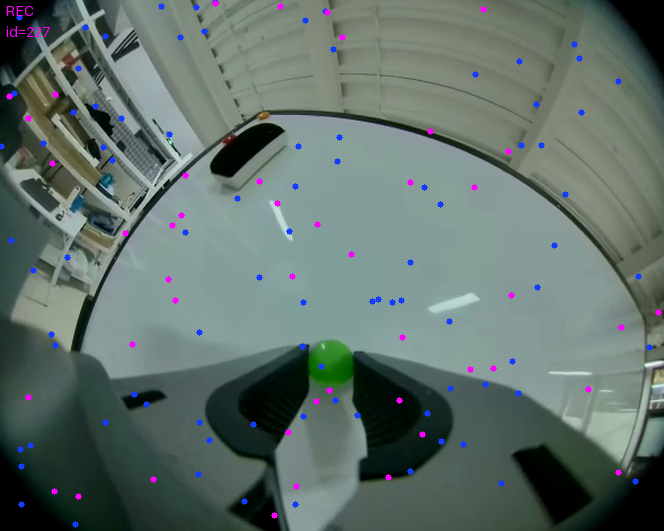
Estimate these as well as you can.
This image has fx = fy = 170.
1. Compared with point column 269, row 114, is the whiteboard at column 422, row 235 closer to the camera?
Yes.
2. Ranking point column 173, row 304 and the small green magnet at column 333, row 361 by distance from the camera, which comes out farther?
point column 173, row 304
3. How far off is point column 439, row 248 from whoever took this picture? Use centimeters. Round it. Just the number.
13
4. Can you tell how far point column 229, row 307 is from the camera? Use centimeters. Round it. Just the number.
13
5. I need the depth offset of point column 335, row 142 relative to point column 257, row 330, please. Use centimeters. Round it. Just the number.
9
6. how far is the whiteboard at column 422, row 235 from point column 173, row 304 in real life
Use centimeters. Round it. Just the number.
26
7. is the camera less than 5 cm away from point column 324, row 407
No.
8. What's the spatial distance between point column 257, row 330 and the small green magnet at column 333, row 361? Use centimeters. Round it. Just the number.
6
